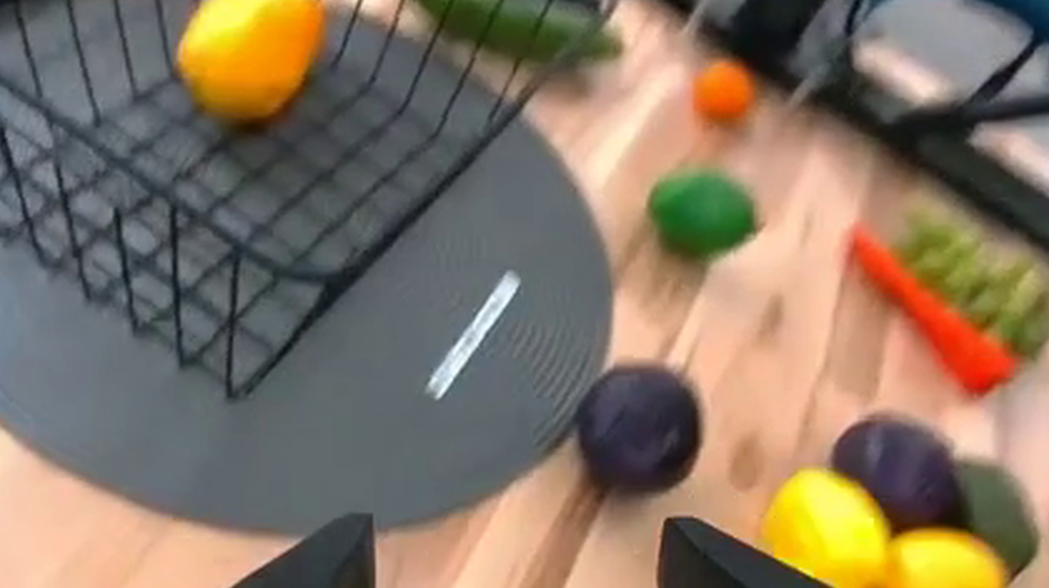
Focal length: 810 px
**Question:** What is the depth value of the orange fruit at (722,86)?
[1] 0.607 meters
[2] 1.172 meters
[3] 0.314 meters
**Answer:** 1

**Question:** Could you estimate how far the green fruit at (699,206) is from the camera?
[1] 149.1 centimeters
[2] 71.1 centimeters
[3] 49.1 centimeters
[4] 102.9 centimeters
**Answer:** 3

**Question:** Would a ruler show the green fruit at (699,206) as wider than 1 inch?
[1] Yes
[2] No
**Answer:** 1

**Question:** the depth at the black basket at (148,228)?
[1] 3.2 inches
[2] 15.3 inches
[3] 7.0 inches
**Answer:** 2

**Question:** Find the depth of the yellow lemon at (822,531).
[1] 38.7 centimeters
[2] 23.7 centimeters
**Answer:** 1

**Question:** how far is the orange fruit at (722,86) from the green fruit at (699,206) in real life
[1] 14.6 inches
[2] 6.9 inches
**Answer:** 2

